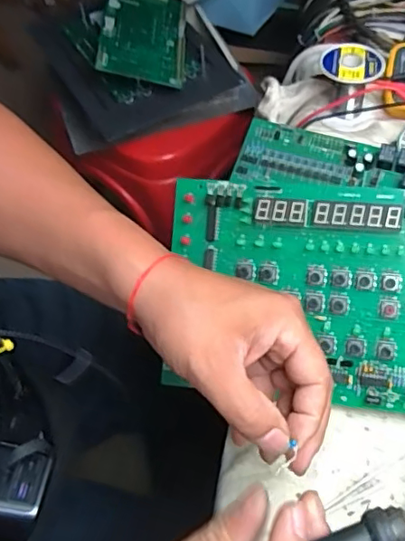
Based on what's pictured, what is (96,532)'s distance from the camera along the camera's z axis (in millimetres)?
514

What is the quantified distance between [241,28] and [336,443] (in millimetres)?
765

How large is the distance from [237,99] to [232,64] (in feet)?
0.200

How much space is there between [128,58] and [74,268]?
1.665ft

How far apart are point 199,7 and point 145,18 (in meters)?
0.119

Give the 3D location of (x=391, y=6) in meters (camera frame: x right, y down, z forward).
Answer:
(0.236, -0.328, 0.656)

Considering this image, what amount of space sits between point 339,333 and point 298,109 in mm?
292

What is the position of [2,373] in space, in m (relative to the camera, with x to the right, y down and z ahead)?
(-0.147, 0.076, 0.440)

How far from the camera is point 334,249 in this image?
40.0 centimetres

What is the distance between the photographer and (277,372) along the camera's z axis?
346 mm

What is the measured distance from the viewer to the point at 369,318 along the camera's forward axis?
15.48 inches

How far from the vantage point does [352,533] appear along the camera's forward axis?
0.259m

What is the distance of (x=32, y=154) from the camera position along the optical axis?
376 mm

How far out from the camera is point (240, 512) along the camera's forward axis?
274mm

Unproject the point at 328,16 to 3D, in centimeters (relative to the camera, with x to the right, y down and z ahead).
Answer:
(16.1, -32.3, 67.9)

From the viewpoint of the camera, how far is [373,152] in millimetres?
489

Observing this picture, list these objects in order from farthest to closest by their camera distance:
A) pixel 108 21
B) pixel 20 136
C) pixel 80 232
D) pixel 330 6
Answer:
pixel 108 21 → pixel 330 6 → pixel 20 136 → pixel 80 232

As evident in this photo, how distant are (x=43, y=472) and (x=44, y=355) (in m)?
0.097

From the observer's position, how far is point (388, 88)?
53.7cm

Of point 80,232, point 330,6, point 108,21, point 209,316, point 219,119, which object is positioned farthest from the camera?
point 219,119

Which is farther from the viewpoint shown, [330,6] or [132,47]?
[132,47]

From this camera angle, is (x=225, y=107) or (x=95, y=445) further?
(x=225, y=107)

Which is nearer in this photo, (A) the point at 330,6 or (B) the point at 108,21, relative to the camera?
(A) the point at 330,6
